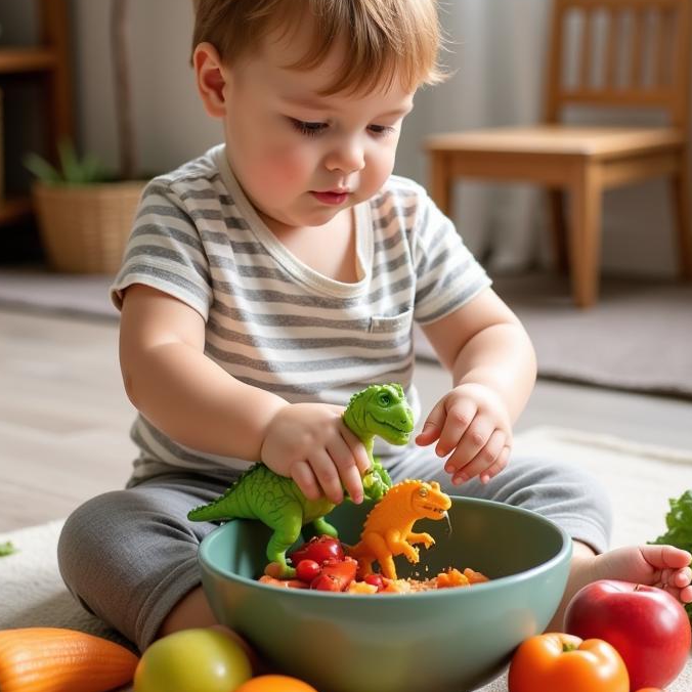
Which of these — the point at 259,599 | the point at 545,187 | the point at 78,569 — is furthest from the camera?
the point at 545,187

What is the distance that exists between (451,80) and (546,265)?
1.54 ft

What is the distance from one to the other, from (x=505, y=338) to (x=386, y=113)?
26 cm

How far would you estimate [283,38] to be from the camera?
110cm

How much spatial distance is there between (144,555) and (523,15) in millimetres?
2171

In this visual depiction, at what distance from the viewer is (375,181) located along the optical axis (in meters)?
1.15

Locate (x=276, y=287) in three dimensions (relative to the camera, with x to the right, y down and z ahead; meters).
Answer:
(-0.06, -0.05, 1.23)

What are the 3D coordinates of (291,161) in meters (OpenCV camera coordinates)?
(-0.04, -0.14, 1.12)

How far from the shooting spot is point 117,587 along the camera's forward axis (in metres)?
1.11

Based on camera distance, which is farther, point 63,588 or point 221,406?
point 63,588

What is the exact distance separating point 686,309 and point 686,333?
241 millimetres

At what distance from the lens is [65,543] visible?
1.18 metres

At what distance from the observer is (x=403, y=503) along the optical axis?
103cm

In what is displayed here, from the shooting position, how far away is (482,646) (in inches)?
37.3

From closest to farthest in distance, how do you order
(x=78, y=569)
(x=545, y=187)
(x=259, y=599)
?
(x=259, y=599) < (x=78, y=569) < (x=545, y=187)

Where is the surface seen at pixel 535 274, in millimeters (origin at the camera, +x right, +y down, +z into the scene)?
(404, -151, 3089)

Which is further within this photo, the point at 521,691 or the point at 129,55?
the point at 129,55

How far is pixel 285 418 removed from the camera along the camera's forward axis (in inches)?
40.4

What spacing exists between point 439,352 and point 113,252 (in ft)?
6.21

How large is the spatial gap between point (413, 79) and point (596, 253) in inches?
66.8

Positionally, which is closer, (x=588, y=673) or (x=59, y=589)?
(x=588, y=673)

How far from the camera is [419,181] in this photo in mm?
3193

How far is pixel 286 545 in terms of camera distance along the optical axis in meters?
1.03
